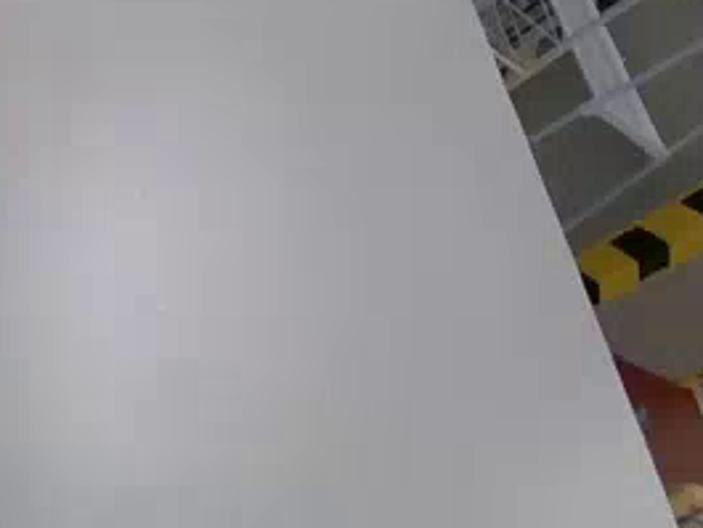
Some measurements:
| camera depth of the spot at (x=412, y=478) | 0.358 m |
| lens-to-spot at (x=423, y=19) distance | 0.591 m |
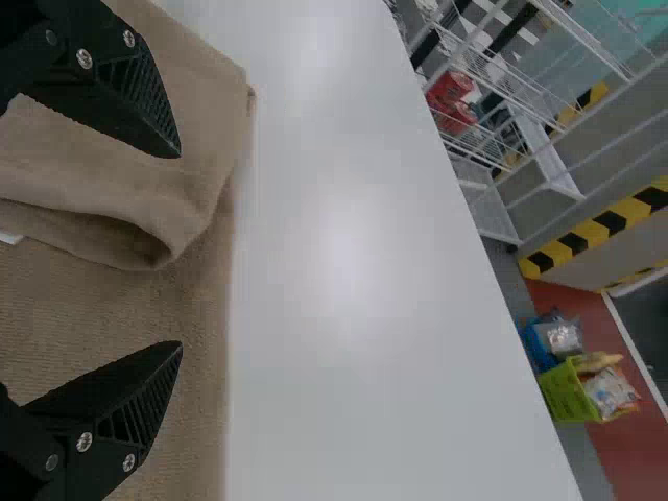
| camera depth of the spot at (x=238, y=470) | 0.243 m |
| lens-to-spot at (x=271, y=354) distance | 0.294 m |
